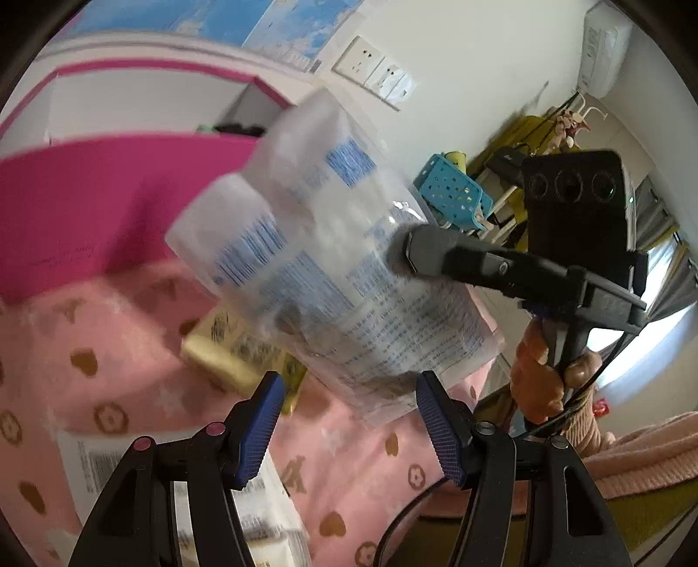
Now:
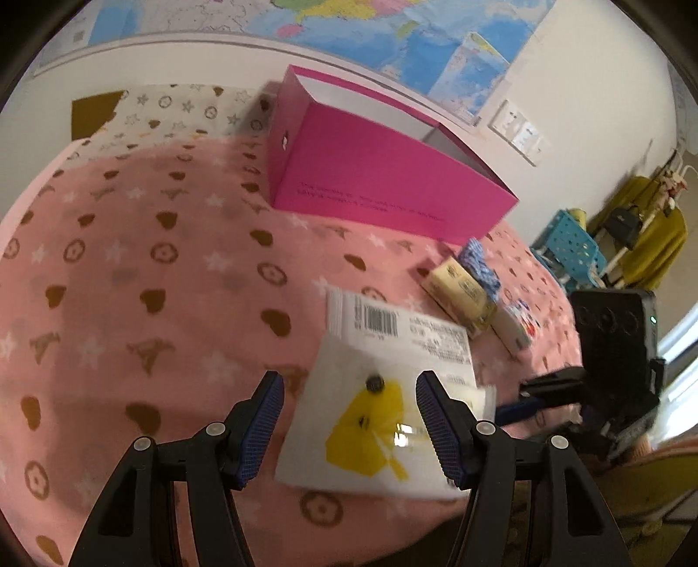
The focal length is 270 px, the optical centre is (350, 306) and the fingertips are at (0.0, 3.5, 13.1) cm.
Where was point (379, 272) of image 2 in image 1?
[117, 364]
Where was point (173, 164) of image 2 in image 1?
out of view
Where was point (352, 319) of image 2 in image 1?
[80, 477]
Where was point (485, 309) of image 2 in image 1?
[286, 375]
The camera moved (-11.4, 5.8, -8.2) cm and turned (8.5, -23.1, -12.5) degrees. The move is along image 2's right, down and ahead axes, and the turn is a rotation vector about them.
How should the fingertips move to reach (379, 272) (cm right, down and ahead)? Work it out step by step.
Match in image 1: (117, 364)
Lens distortion: too large to triangulate
Estimated depth ≈ 23.2 cm
Right of the camera = (x − centre x) × depth ÷ focal length = (379 − 350) × 23.2 ÷ 270 = 2.5 cm
Down from the camera = (y − centre y) × depth ÷ focal length = (272 − 306) × 23.2 ÷ 270 = -2.9 cm
From the fingertips = (right, down, depth) − fingertips = (2.5, -2.9, 23.2) − (0.0, 3.5, 13.1) = (2.5, -6.4, 10.1) cm
Would closing now pinch that exact spot? no
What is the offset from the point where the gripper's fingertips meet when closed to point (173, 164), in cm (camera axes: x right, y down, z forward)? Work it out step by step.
Match in image 1: out of view, so can't triangulate
Estimated depth ≈ 20.6 cm
Right of the camera ≈ -18.4 cm
Down from the camera ≈ -14.8 cm
From the fingertips = (right, down, depth) − fingertips = (-18.4, -14.8, 20.6) − (0.0, 3.5, 13.1) = (-18.4, -18.3, 7.5) cm
Would closing now pinch that exact spot? no
